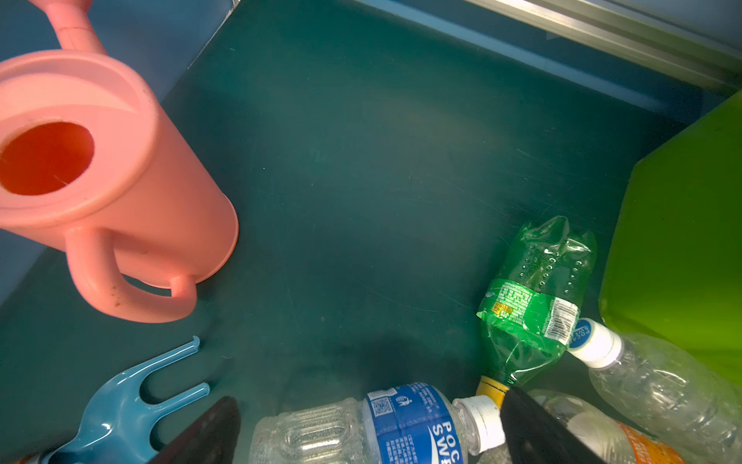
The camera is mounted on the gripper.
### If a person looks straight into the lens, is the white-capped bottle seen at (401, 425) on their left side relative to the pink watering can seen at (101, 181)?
yes

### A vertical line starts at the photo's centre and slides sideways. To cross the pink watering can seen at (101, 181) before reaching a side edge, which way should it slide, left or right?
left

